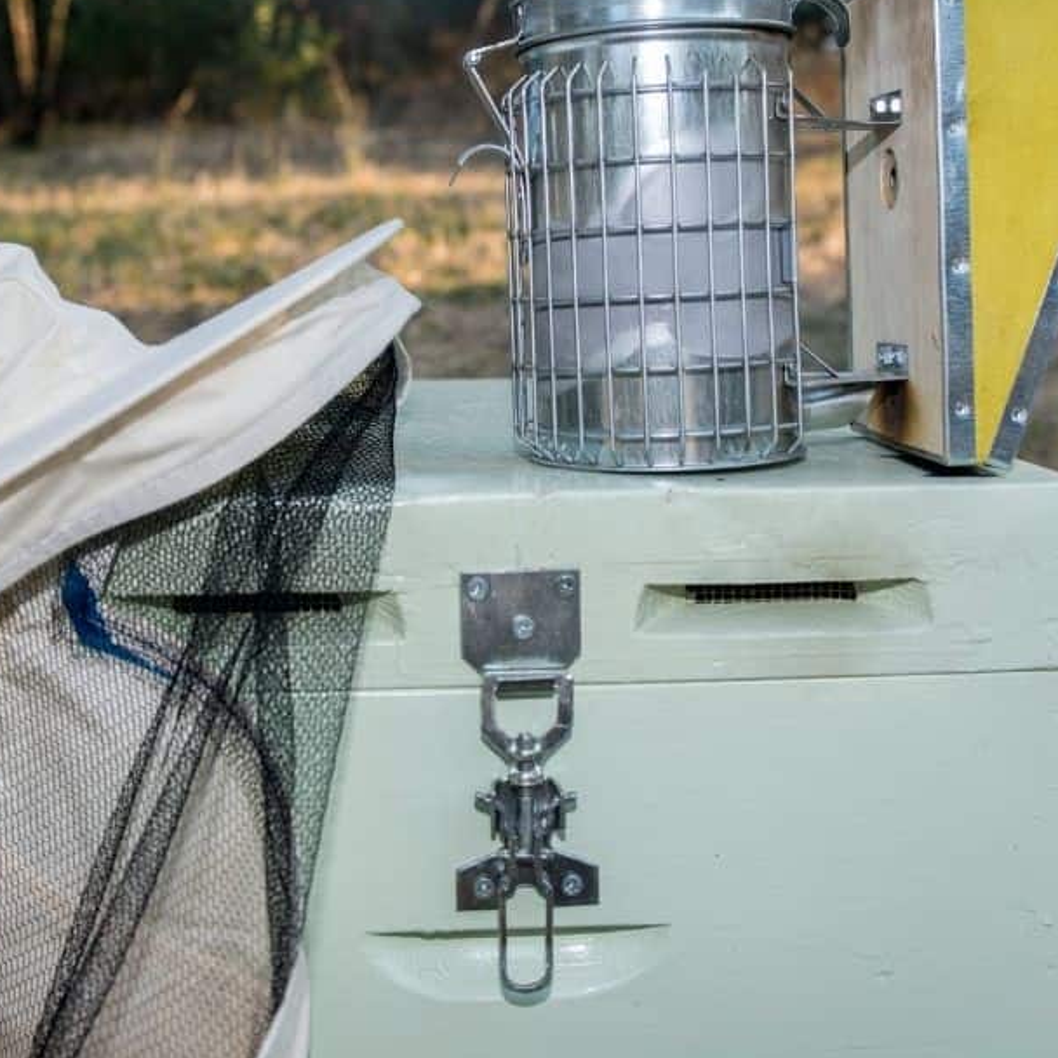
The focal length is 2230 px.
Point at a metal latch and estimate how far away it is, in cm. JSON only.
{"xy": [524, 799], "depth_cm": 78.2}
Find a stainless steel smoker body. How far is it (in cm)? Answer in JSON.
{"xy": [637, 176], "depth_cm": 79.7}
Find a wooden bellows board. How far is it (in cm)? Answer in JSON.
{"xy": [982, 176], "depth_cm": 79.1}
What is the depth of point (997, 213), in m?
0.79
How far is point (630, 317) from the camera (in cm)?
80.4
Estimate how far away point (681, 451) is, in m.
0.81
